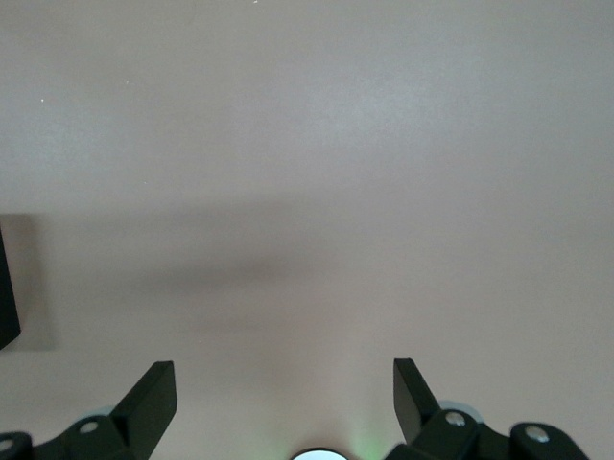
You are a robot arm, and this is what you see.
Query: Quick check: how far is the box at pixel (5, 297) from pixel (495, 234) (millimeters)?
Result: 819mm
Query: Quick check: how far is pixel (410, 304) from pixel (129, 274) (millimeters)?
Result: 486mm
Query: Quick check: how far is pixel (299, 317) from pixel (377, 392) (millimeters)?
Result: 205mm
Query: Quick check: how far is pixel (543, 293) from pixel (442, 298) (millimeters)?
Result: 171mm
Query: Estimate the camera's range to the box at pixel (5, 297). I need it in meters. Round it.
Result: 0.61m
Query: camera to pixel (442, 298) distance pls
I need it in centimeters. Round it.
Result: 63cm
